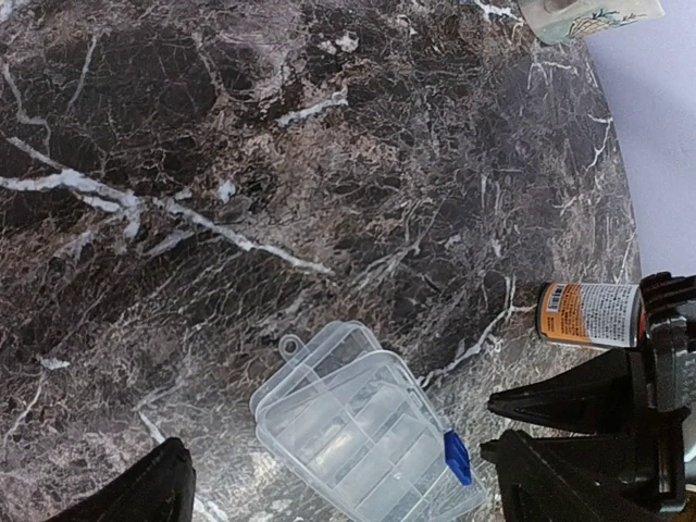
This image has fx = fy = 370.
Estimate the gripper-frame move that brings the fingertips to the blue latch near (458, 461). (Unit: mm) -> right 47; down 43; forward 27
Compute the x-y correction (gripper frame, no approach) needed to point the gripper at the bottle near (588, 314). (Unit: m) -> right 0.181; down 0.042
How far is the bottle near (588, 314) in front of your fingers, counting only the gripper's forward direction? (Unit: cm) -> 13.4
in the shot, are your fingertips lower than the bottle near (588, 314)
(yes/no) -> yes
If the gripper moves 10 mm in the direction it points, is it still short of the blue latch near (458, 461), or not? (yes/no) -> yes
